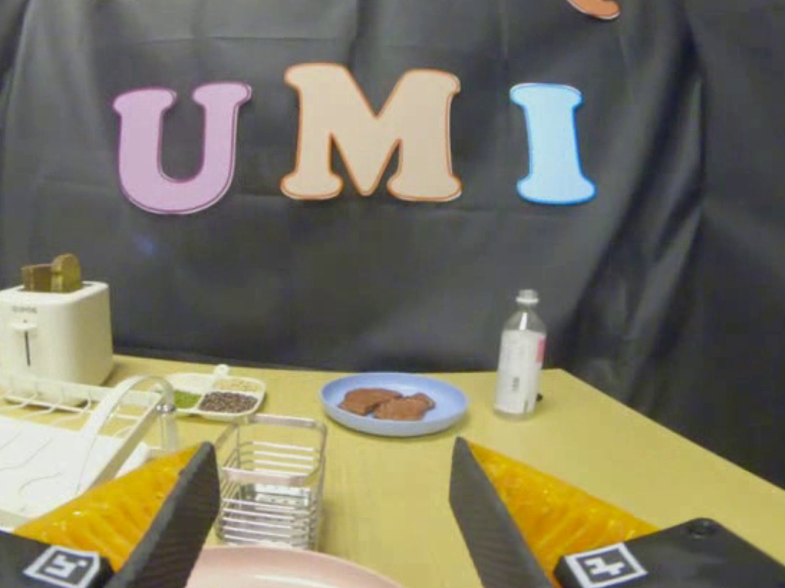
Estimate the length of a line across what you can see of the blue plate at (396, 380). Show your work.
Real size ≈ 20.4 cm
Edges: (323, 405), (467, 405)
Size in pixels = 467 − 323 = 144 px
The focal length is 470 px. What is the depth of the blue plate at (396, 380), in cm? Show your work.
Depth = focal length × real size ÷ size in pixels = 470 × 20.4 ÷ 144 = 66.6 cm
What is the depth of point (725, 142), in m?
0.854
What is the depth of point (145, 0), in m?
0.823
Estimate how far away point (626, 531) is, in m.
0.076
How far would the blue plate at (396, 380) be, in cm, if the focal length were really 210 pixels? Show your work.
Depth = focal length × real size ÷ size in pixels = 210 × 20.4 ÷ 144 = 29.8 cm
